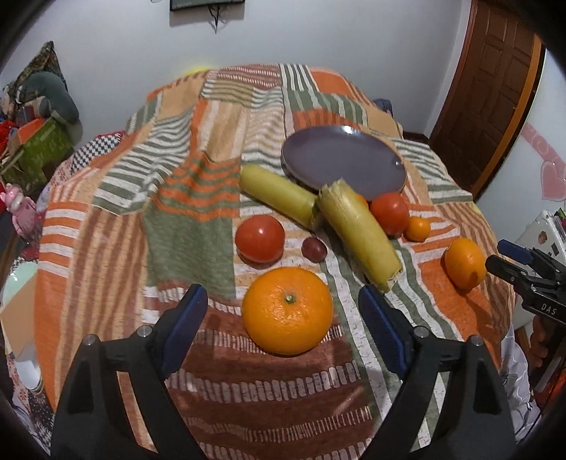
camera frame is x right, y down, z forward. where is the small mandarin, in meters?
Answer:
(0.155, 0.001, 0.218)
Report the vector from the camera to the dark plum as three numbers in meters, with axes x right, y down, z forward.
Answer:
(0.029, 0.020, 0.204)
